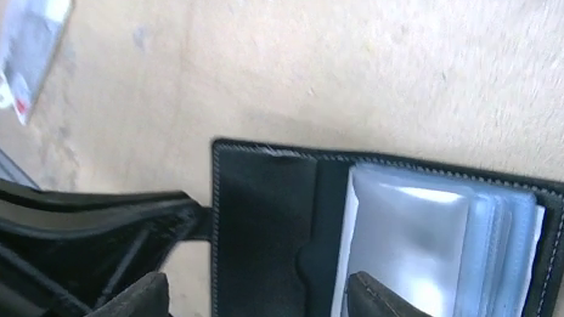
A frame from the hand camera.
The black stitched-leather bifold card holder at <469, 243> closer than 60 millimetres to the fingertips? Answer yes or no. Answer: No.
